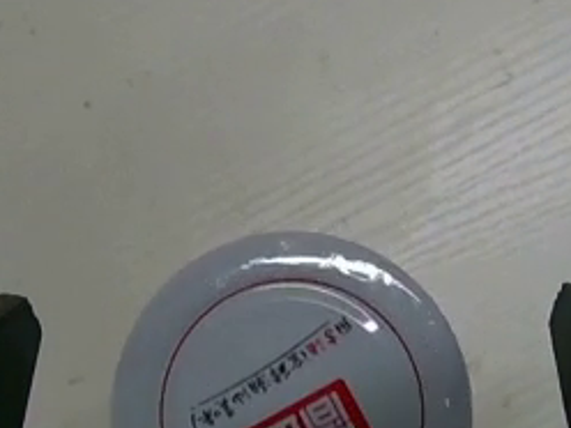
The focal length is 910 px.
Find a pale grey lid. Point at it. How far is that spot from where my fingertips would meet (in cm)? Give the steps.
Where the fingertips would meet: pixel (291, 312), depth ≈ 14.9 cm
Pale grey lid: pixel (295, 392), depth ≈ 15.1 cm
Ahead = object depth - fingertip depth = 15.1 - 14.9 = 0.2 cm
Right of the fingertips ≈ 0.1 cm
Down from the fingertips ≈ 1.4 cm
Total distance = sqrt(ahead^2 + right^2 + down^2) = sqrt(0.2^2 + 0.1^2 + 1.4^2) = 1.4 cm
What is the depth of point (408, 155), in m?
0.253
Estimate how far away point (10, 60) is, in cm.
26.5
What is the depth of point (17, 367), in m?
0.139
